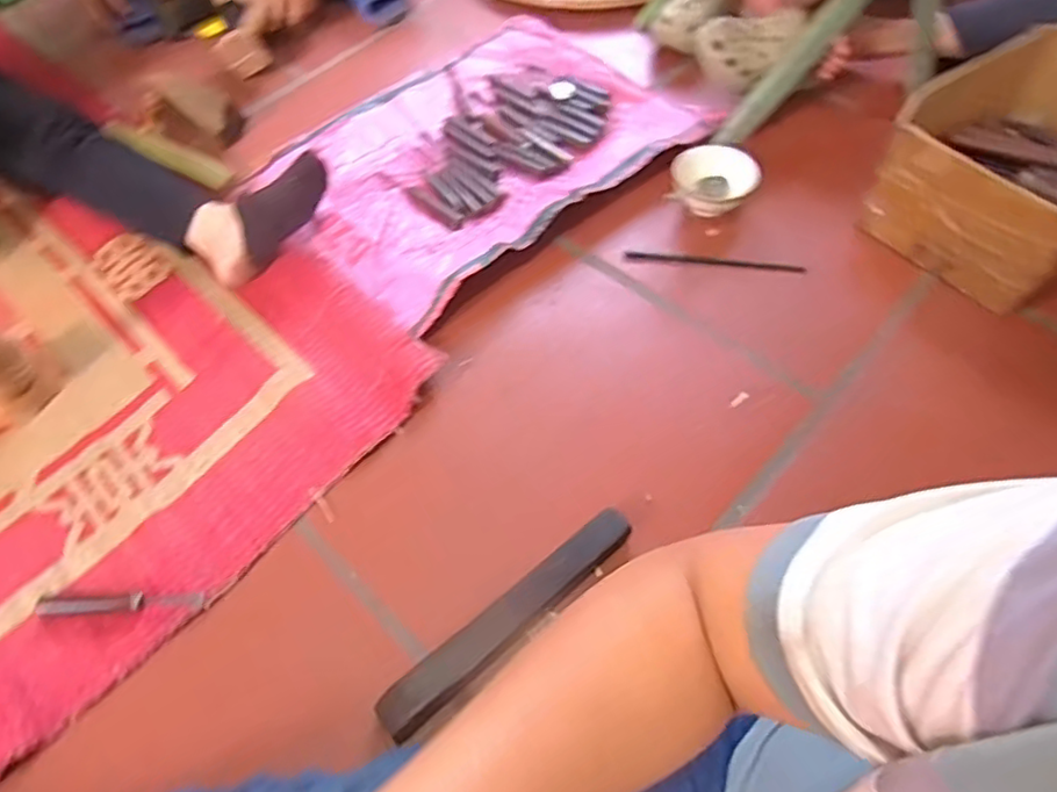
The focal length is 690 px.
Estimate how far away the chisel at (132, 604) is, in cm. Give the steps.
Endpoints: (34, 608), (209, 599)
Real size ≈ 18.6 cm
Apparent size = √((209 − 34)² + (608 − 599)²) = 175 px
Depth = focal length × real size / apparent size = 690 × 18.6 / 175 = 73.3 cm
